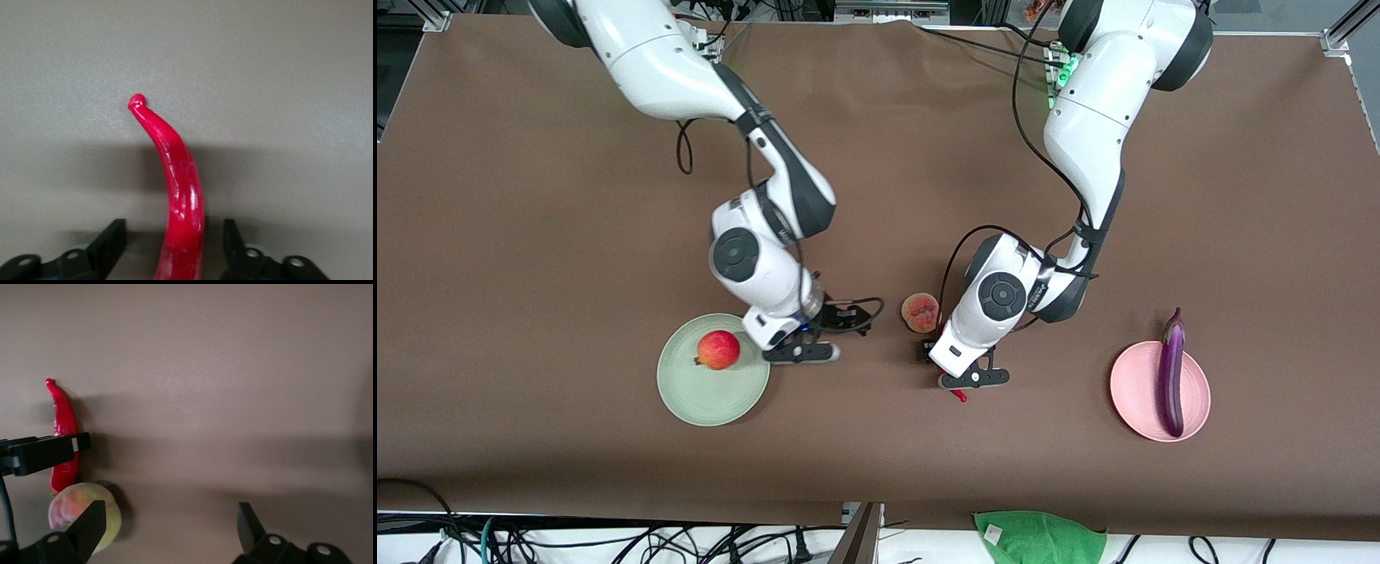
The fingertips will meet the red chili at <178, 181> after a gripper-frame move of 0.4 cm to the right, 4.2 cm up and 3.0 cm back.
